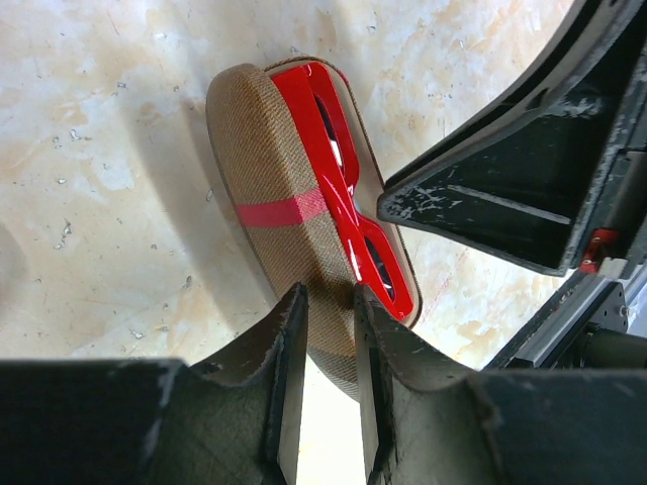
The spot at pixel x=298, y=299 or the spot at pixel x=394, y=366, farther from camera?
spot at pixel x=298, y=299
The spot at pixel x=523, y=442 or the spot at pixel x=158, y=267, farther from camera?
spot at pixel x=158, y=267
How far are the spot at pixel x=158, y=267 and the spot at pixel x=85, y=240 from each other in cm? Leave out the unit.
3.1
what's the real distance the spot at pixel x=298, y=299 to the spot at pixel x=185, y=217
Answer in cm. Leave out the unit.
8.6
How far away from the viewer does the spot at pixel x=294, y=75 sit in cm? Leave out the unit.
16.0
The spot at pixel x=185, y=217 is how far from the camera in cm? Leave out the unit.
18.3
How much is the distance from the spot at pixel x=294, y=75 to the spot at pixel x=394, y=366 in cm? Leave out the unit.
12.8
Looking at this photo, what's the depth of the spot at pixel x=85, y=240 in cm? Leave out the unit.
16.1
